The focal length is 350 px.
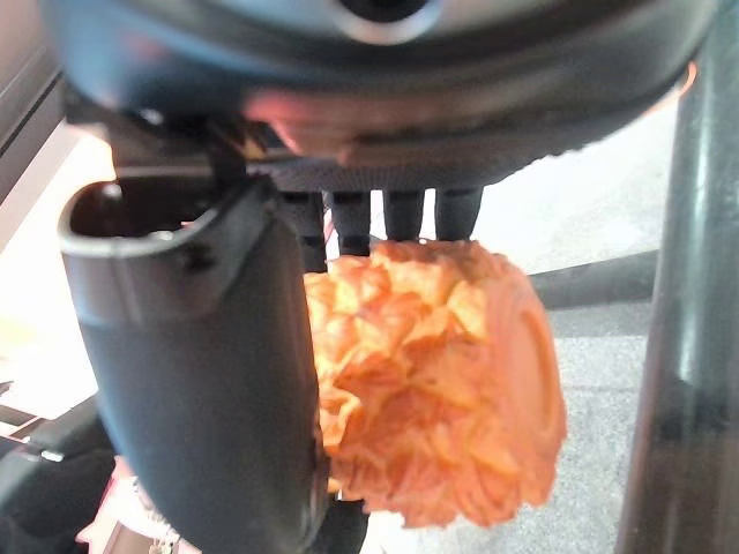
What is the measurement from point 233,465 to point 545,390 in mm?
89

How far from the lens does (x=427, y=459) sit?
9.3cm

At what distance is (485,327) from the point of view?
0.312ft

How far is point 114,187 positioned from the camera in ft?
0.157

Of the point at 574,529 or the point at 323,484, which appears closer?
the point at 323,484

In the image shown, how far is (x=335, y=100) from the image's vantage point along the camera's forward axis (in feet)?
0.146

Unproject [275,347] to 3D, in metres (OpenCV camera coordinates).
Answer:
(-0.015, 0.010, 0.058)

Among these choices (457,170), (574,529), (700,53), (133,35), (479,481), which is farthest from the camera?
(574,529)

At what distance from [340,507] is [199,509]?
9.2 centimetres

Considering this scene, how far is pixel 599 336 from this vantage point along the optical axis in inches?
20.28

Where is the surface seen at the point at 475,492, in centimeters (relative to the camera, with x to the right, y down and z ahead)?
(2.8, 5.5, 9.3)

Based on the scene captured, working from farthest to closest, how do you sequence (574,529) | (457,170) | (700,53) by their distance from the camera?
1. (574,529)
2. (700,53)
3. (457,170)

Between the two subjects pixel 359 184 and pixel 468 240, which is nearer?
pixel 359 184

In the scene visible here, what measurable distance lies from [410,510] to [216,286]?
82 mm

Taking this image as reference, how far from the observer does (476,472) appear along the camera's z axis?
0.093 metres

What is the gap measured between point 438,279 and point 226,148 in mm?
70

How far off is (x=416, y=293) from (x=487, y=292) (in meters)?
0.020

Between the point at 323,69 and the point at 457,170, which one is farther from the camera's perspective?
the point at 457,170

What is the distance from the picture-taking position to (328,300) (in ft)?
0.368

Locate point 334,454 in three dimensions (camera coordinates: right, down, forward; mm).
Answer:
(-9, 43, 91)

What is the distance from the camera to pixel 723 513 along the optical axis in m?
0.120

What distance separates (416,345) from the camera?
0.095 metres

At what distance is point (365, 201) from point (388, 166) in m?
0.045
